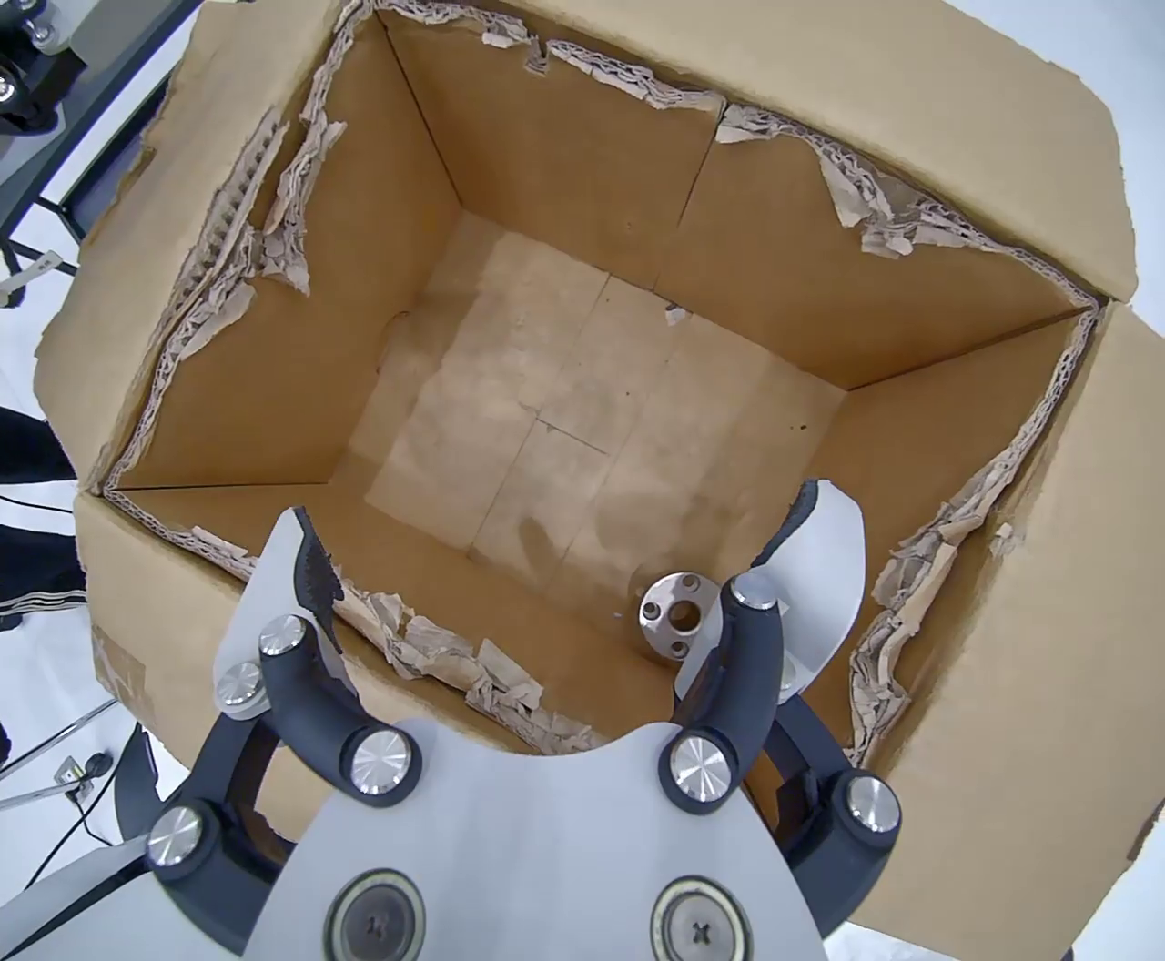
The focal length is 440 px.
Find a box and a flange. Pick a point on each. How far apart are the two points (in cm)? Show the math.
Box: at (566, 183), depth ~ 22.1 cm
Flange: at (660, 627), depth ~ 27.1 cm
Difference across the image ~ 25.4 cm
Depth difference = 27.1 - 22.1 = 5.0 cm
Straight-line distance = sqrt(difference across the image**2 + depth difference**2) = sqrt(25.4**2 + 5.0**2) = 25.9 cm
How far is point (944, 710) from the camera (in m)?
0.134
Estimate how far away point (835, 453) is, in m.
0.257
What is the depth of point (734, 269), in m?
0.216
